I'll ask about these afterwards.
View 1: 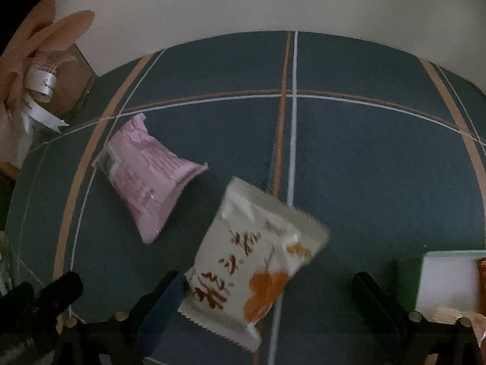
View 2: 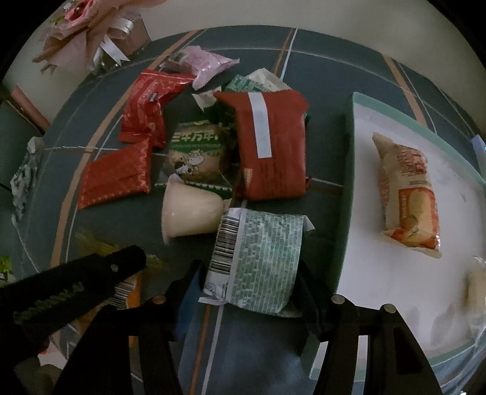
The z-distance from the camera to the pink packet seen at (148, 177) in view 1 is one hundred ten millimetres.
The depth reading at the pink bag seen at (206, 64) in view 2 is one hundred fifty-nine millimetres.
